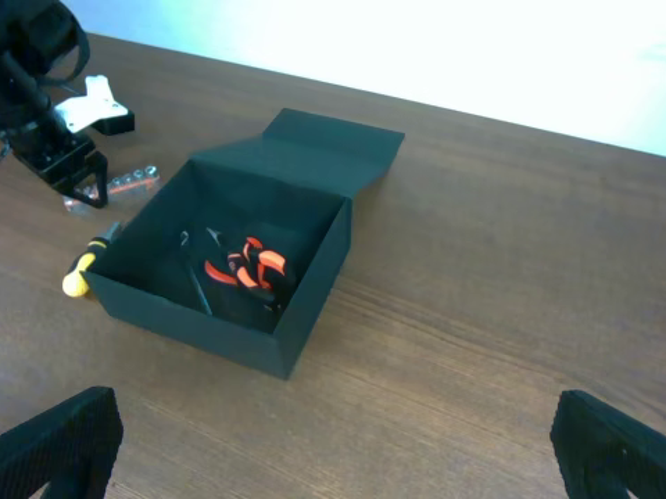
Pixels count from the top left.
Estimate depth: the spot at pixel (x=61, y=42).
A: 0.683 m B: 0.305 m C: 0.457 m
C
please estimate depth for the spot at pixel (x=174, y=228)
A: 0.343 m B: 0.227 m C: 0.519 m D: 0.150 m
C
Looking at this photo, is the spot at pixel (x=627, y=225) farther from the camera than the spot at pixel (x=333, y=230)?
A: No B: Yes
B
